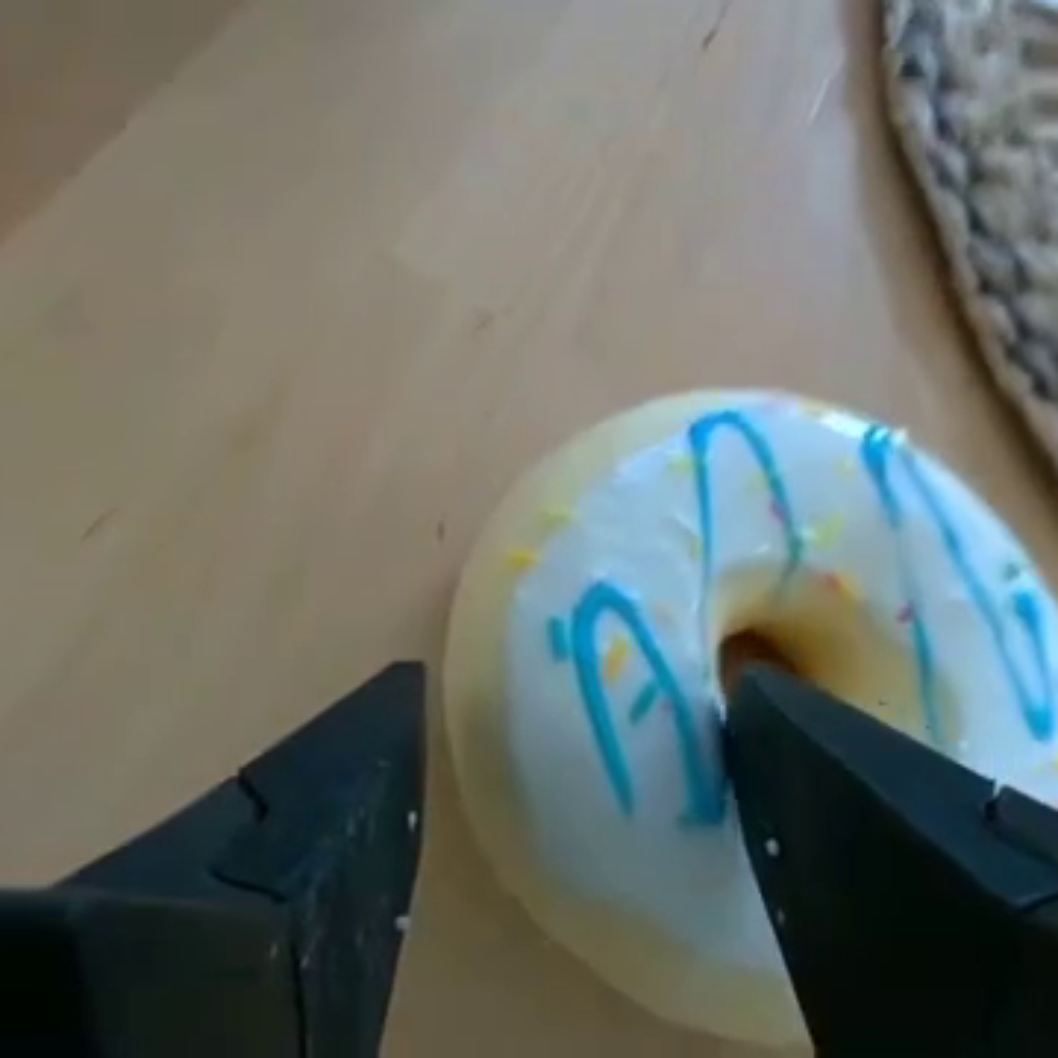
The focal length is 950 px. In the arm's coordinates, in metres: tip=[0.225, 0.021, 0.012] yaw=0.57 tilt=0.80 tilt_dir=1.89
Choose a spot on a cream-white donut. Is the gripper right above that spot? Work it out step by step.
Cream-white donut: at (662, 559)
Where the gripper would land: (550, 702)
Offset right in the image ≈ 0.012 m
Offset up in the image ≈ 0.017 m
Image right, in the arm's axes = (cos(yaw), sin(yaw)) = (cos(0.57), sin(0.57)) = (0.842, 0.540)
Image up, in the arm's axes = (-sin(yaw), cos(yaw)) = (-0.540, 0.842)
Move = offset right · image right + offset up · image up = 0.012 · (0.842, 0.540) + 0.017 · (-0.540, 0.842) = (0.001, 0.021) m
Target = tip + move = (0.225, 0.021) + (0.001, 0.021) = (0.226, 0.042) m
Distance to move = √(0.001² + 0.021²) = 0.021 m
Lined up (within 0.02 m)? 0.021 ≥ 0.02, so no
